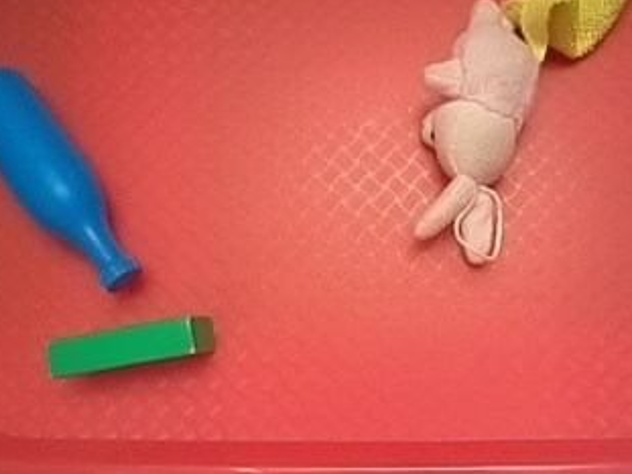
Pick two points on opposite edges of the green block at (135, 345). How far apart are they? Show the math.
Real span ≈ 7.1 cm
Edge pixels: (49, 361), (213, 332)
Span in the image = √((213 − 49)² + (361 − 332)²) = 167 px
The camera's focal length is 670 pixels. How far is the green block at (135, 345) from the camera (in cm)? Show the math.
Distance = focal length × real span / span in the image = 670 × 7.1 / 167 = 28.5 cm
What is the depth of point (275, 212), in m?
0.308
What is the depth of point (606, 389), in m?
0.297
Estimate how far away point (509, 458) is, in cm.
28.3
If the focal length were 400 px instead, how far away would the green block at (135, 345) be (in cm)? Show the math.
Distance = focal length × real span / span in the image = 400 × 7.1 / 167 = 17.0 cm
